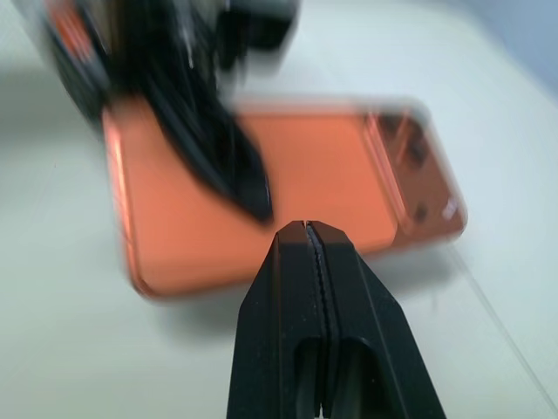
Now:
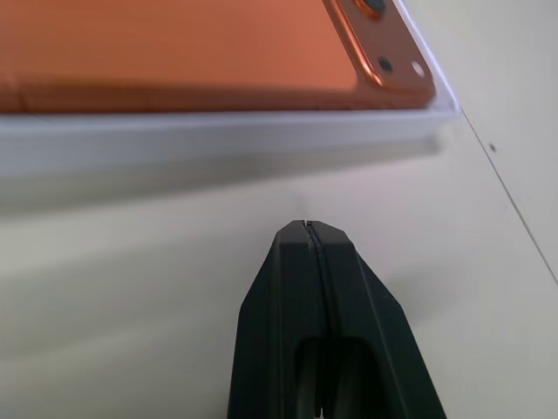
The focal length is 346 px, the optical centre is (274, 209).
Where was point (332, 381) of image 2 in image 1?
on the gripper
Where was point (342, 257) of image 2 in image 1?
on the gripper
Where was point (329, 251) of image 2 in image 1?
on the gripper
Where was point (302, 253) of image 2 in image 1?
on the gripper
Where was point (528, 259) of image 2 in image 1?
out of view
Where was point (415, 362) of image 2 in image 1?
on the gripper
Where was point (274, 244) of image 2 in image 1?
on the gripper
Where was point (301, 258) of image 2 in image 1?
on the gripper
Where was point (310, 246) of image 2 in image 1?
on the gripper
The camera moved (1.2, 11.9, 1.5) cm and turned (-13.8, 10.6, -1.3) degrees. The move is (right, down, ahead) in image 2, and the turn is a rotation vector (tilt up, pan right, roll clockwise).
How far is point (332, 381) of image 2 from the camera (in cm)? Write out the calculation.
Match in image 1: it moves with the camera, so can't triangulate
Depth ≈ 6.2 cm
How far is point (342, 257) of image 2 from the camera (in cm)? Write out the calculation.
Match in image 1: it moves with the camera, so can't triangulate
Depth ≈ 7.2 cm
